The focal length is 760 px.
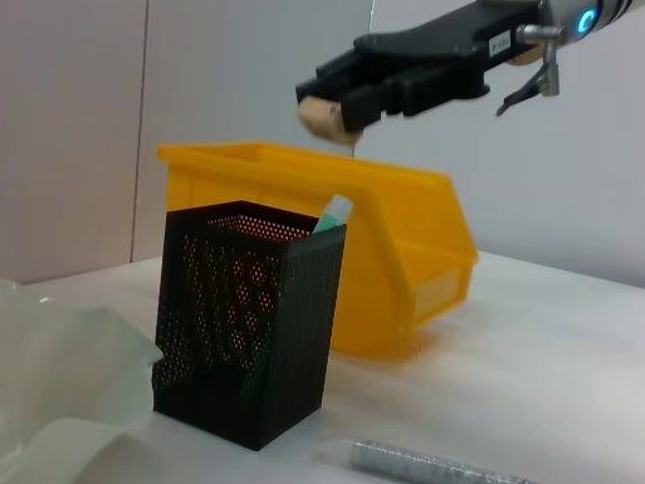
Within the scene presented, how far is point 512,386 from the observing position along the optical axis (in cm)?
52.1

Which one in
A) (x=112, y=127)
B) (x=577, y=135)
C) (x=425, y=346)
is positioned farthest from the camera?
(x=577, y=135)

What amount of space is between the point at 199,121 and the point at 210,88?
0.034 m

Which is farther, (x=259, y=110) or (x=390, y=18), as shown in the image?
(x=390, y=18)

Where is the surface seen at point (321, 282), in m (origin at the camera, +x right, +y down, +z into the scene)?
(-0.001, 0.021, 0.406)

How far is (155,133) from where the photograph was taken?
0.685 metres

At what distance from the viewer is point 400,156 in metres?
0.997

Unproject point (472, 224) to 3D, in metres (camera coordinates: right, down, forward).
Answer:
(0.187, -0.022, 0.971)

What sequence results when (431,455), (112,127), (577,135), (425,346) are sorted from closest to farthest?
1. (431,455)
2. (425,346)
3. (112,127)
4. (577,135)

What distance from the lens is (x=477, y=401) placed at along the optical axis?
0.487m

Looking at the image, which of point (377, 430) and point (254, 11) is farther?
point (254, 11)

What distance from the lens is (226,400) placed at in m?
0.389

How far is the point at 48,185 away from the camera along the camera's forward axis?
0.595 meters

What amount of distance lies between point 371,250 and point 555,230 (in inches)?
19.45

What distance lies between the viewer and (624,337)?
662 millimetres

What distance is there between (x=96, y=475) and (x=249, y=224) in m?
0.167

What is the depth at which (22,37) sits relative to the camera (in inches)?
21.49

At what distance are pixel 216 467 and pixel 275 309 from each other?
80 millimetres

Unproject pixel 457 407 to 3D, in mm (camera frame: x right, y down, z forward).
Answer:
(82, 101, 474)

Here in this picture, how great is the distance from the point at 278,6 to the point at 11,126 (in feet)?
1.149

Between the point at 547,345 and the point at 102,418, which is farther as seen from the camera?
the point at 547,345

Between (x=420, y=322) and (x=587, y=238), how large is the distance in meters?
0.462

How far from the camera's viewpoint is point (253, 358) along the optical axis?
379 millimetres
